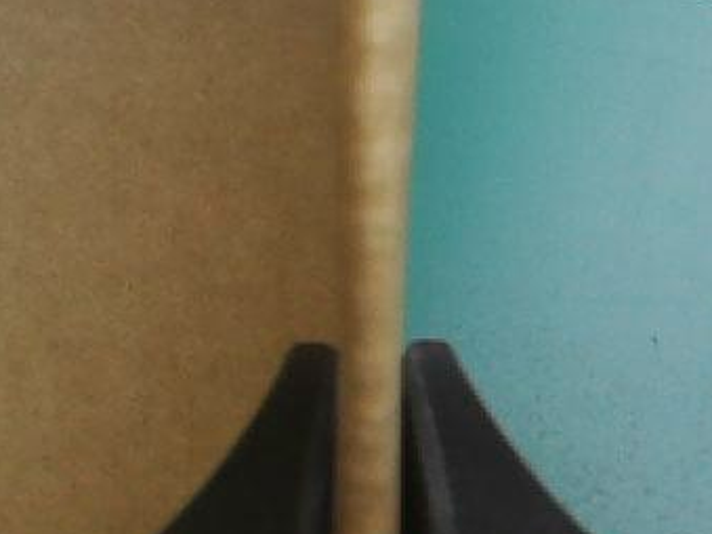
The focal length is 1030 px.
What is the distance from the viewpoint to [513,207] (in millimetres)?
544

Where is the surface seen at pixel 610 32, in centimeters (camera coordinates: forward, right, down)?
(58.4, 14.6, -13.4)

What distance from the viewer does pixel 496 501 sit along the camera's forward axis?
88mm

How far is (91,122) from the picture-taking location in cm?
16.1

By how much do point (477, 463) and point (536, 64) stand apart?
1.689 feet

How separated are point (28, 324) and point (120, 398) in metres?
0.019

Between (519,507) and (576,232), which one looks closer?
(519,507)

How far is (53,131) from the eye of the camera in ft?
0.532

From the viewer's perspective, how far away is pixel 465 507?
87 mm

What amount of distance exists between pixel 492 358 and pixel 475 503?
0.427 meters

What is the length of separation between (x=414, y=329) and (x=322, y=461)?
0.431 metres

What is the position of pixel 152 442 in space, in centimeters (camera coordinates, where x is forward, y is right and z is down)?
(17.9, -3.4, 2.9)

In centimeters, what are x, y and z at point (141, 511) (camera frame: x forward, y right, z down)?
(18.4, -3.6, 4.1)

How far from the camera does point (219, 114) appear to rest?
6.24 inches

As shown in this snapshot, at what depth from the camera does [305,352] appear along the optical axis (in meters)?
0.117

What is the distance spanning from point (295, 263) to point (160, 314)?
0.080 feet

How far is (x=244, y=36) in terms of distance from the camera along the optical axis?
6.06 inches

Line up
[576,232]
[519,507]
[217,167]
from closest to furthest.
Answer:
[519,507] → [217,167] → [576,232]

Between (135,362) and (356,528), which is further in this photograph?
(135,362)

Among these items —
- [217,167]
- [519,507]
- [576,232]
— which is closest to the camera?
[519,507]

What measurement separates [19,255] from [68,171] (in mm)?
17

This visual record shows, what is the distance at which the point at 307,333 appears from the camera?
169mm

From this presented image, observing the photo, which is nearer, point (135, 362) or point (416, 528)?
point (416, 528)
